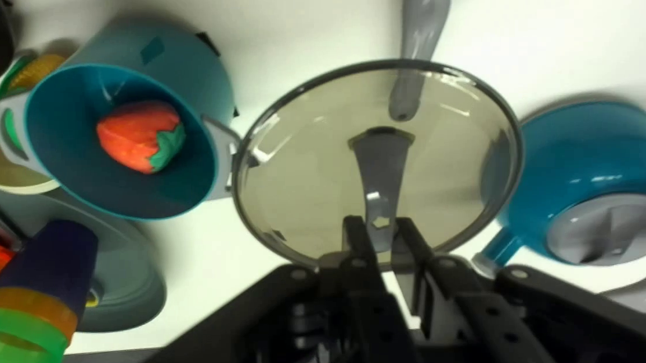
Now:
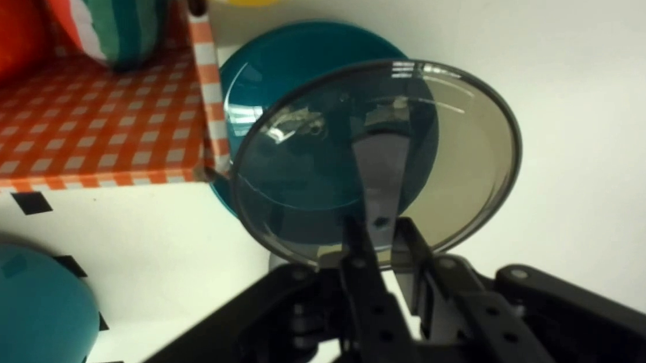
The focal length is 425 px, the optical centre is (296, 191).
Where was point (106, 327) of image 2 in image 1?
[236, 114]
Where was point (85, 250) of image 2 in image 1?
[219, 27]
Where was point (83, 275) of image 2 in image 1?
[218, 53]
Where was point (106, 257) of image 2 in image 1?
[238, 31]
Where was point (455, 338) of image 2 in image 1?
on the gripper
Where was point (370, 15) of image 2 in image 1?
out of view
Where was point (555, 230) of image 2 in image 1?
out of view
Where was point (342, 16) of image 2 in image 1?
out of view
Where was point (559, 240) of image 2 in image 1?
out of view
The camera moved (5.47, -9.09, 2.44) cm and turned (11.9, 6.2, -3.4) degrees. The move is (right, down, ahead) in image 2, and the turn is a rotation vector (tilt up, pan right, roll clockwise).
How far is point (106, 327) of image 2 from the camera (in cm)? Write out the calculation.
Same point in image 1: (236, 114)
Lens distortion: small
Corrected for the turn = (236, 114) rotated by (-11.9, -6.2, 3.4) degrees = (192, 198)
Shift in y = 198 - 327 = -129 px
Pixels from centre = 198 - 191 = 7 px
Depth = (focal length * move down - pixels from centre * move ahead) / shift = (425 * (-9.09) - 7 * 2.44) / (-129) = (-3863.25 - 17.08) / (-129) = -3880.33 / (-129) = 30.1 cm
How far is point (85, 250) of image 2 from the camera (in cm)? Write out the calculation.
Same point in image 1: (219, 27)
Lens distortion: small
Corrected for the turn = (219, 27) rotated by (-11.9, -6.2, 3.4) degrees = (183, 114)
Shift in y = 114 - 250 = -136 px
Pixels from centre = 114 - 191 = -77 px
Depth = (focal length * move down - pixels from centre * move ahead) / shift = (425 * (-9.09) - (-77) * 2.44) / (-136) = (-3863.25 - (-187.88)) / (-136) = -3675.37 / (-136) = 27.0 cm
